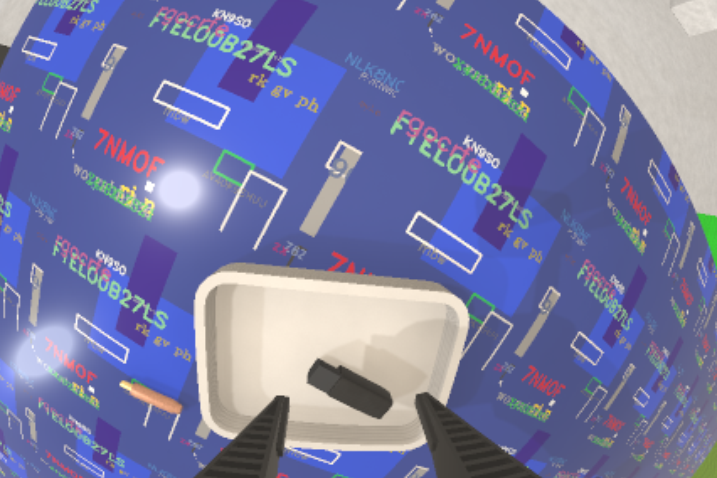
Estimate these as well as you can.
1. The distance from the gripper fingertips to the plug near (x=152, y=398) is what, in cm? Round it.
Approximately 16 cm.
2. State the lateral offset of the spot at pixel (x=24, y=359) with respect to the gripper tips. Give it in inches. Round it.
Estimate: 11 in left.
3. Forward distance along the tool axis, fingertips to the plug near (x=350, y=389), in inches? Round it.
2 in ahead.
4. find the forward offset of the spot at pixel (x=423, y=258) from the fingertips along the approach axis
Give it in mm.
Close to 88 mm.
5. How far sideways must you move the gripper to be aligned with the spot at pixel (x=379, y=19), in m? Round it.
For the spot at pixel (x=379, y=19): 0.02 m right.
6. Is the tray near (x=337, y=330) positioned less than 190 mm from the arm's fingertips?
Yes.
